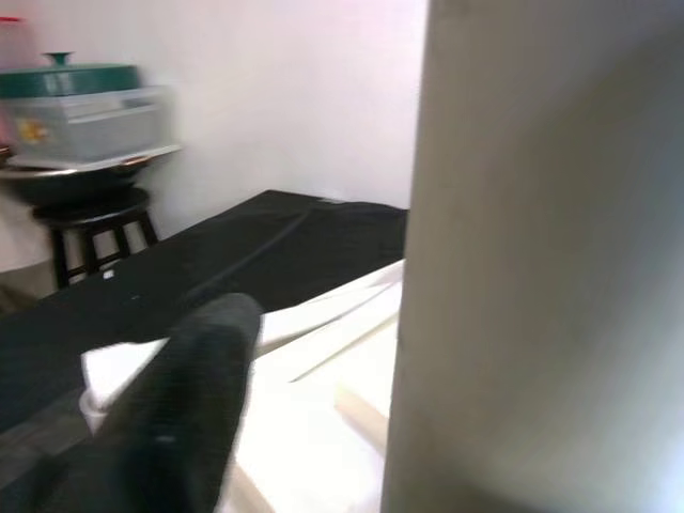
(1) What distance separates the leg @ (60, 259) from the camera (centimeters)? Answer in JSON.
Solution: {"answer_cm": 93.4}
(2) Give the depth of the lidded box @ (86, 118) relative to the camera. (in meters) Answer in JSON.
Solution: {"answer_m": 0.877}
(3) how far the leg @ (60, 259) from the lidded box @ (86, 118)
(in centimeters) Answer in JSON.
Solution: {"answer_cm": 30.5}
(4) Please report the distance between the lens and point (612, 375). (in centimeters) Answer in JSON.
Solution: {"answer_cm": 9.2}
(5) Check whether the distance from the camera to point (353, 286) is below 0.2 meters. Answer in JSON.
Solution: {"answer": false}
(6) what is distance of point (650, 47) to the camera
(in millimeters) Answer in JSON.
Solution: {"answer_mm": 79}
